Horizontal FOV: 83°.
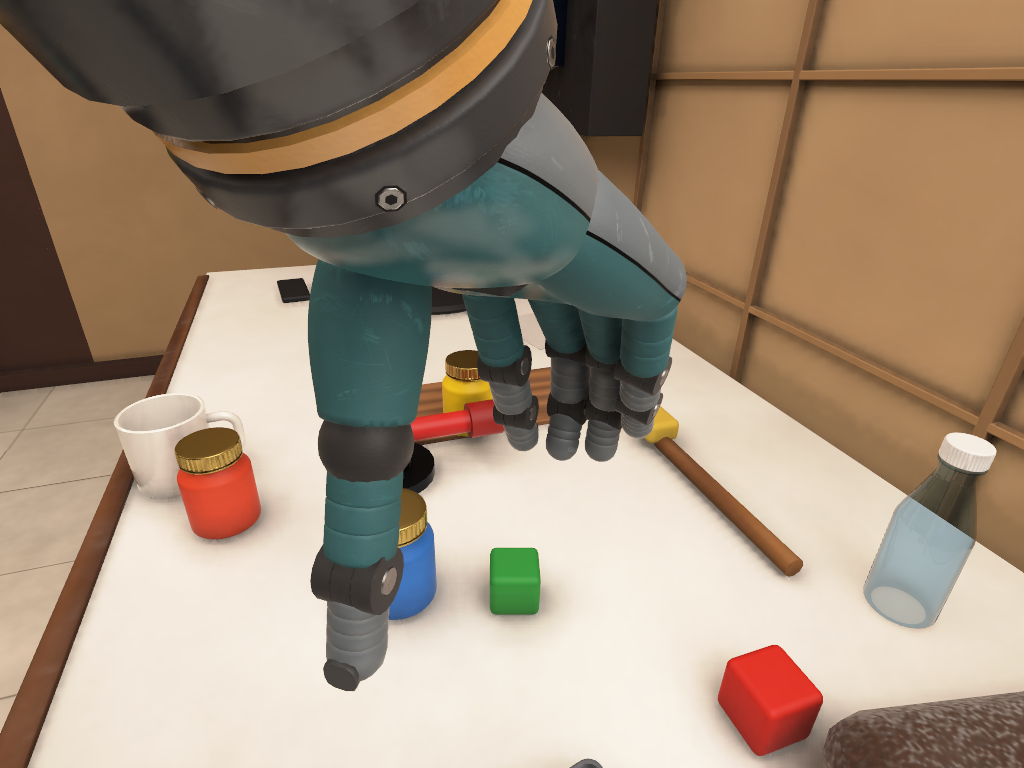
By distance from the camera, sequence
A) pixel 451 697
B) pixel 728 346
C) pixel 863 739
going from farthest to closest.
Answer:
pixel 728 346, pixel 451 697, pixel 863 739

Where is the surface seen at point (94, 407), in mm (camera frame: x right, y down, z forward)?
(-1818, 102, 2534)

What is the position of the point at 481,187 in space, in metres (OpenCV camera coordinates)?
(-0.004, -0.028, 0.082)

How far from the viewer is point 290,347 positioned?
3.422 feet

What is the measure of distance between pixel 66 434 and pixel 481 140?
2896mm

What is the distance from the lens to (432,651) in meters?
0.49

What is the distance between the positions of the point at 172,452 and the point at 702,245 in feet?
3.06

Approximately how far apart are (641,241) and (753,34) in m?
1.02

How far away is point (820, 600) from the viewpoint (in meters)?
0.55

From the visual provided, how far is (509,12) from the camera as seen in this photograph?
2.67 inches

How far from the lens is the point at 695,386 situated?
3.075ft

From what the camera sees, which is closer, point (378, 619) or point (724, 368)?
point (378, 619)

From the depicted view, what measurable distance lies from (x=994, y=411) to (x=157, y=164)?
2.93 metres

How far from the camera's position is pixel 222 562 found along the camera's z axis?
57.7cm

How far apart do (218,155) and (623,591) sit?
55.3 centimetres

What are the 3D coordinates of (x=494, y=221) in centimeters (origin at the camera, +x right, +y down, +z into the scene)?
(-0.3, -2.4, 8.6)

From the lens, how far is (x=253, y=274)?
1.43m

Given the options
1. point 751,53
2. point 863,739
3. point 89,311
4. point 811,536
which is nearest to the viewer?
point 863,739

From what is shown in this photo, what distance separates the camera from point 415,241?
0.286ft

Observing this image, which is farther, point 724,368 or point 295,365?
point 724,368

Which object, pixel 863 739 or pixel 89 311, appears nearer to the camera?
pixel 863 739

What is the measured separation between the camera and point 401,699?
1.487 feet

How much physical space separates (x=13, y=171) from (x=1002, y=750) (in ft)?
10.61
